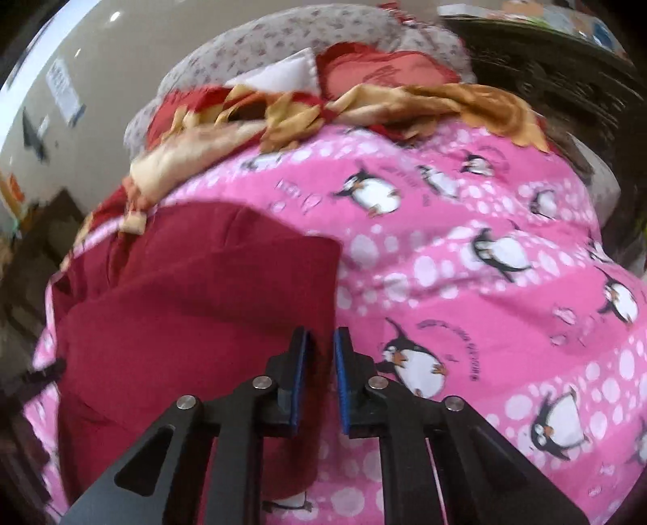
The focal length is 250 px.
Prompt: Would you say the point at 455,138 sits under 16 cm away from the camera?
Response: No.

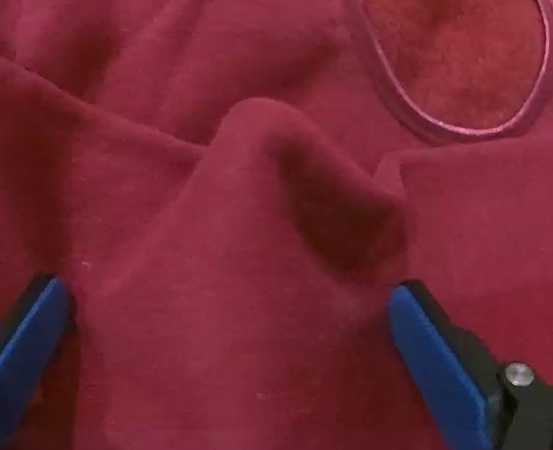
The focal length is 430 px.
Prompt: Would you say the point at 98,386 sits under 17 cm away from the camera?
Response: Yes.

